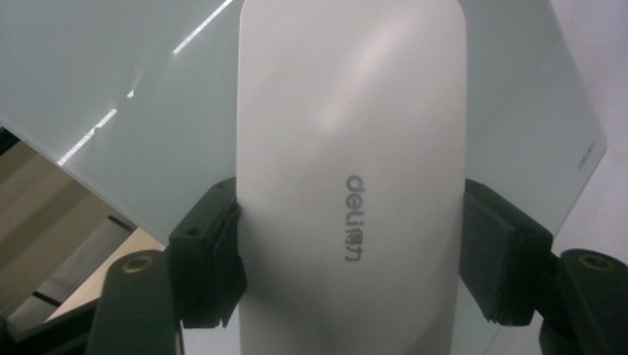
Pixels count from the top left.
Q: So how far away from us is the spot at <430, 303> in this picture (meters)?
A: 0.086 m
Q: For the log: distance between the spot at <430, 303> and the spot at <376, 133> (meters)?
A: 0.048 m
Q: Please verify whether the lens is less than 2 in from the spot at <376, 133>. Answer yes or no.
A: no
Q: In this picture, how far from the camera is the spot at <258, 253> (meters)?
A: 0.085 m
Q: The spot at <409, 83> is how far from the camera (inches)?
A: 3.2 in
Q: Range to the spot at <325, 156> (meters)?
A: 0.080 m
